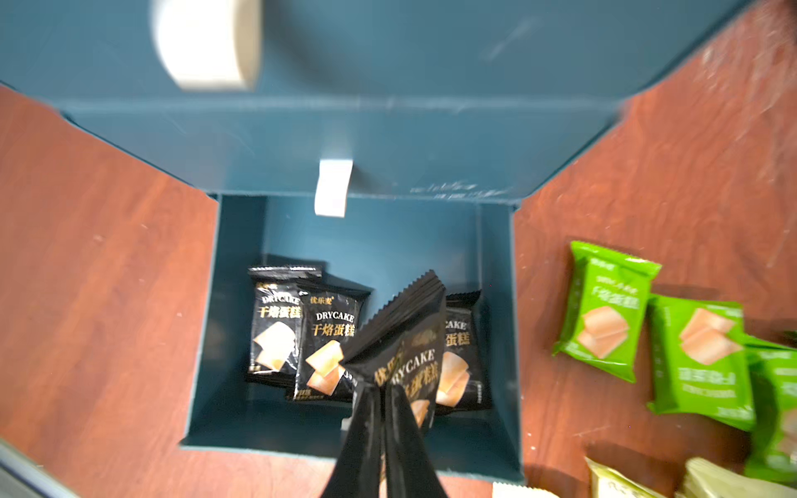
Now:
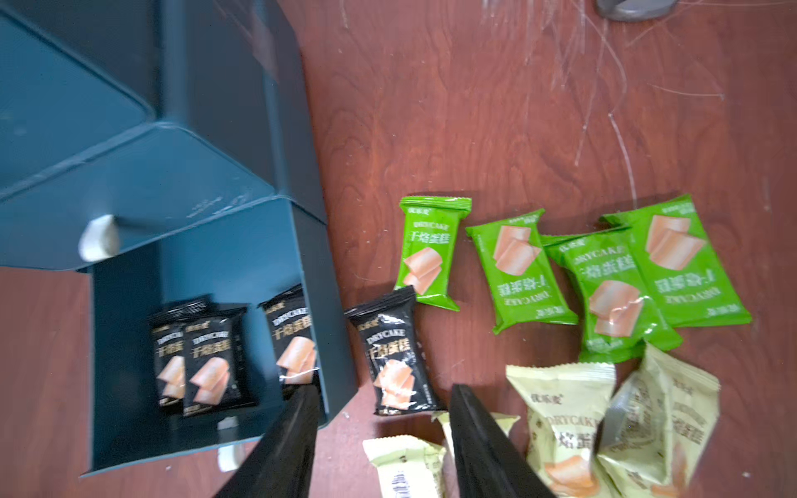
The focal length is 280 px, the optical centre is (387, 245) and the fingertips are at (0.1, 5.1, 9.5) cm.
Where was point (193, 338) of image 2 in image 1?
[315, 311]
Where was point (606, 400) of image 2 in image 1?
out of view
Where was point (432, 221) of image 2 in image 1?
[615, 280]
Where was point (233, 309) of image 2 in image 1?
[355, 290]
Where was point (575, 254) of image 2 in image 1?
[775, 365]
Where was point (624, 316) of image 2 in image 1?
out of view
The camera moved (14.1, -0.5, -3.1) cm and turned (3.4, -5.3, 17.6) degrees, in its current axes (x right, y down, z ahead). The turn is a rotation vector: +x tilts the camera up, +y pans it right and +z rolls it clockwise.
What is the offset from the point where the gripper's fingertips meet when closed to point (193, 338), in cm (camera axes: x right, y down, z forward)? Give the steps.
Match in image 1: (315, 311)
Lens distortion: small
With the camera's turn undone = (315, 311) rotated by (-3.4, 5.3, -17.6) degrees = (366, 342)
Shift in x = 366 − 193 = 173 px
Pixels from centre = 366 − 387 = -21 px
Depth = (focal length × move right − pixels from centre × move ahead) ÷ shift = (280 × 14.1 − (-21) × (-3.1)) ÷ 173 = (3948 − 65.1) ÷ 173 = 3882.9 ÷ 173 = 22.4 cm
Right of the camera ≈ -15.6 cm
Down from the camera ≈ 6.9 cm
From the fingertips = (right, down, depth) − fingertips = (-15.6, 6.9, 22.4) − (0.1, 5.1, 9.5) = (-15.7, 1.8, 12.9) cm
Between the fingers? no
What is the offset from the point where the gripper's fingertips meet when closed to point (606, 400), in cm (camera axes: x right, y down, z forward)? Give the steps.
Match in image 1: out of view, so can't triangulate
Depth by eye ≈ 14.8 cm
Right of the camera ≈ 11.6 cm
Down from the camera ≈ 7.7 cm
From the fingertips = (right, down, depth) − fingertips = (11.6, 7.7, 14.8) − (0.1, 5.1, 9.5) = (11.5, 2.6, 5.3) cm
Between the fingers? no
